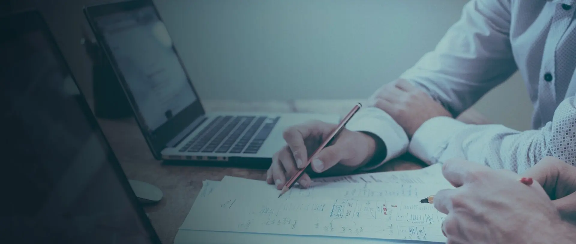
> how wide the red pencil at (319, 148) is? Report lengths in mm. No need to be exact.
7 millimeters.
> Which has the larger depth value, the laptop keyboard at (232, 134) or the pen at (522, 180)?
The laptop keyboard.
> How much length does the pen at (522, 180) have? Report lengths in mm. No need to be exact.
128 millimeters.
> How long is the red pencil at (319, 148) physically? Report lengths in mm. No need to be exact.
186 millimeters.
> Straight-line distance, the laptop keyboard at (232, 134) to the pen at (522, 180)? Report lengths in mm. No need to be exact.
462 millimeters.
